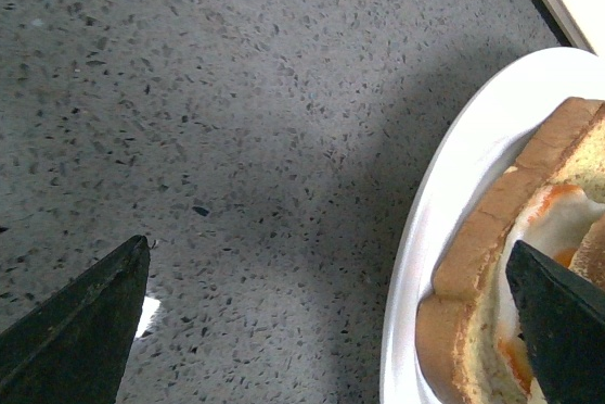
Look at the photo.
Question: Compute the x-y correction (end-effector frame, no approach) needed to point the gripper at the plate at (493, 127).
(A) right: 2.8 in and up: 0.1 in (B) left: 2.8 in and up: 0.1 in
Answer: (A) right: 2.8 in and up: 0.1 in

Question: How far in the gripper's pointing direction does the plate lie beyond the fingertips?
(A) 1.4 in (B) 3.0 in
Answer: (B) 3.0 in

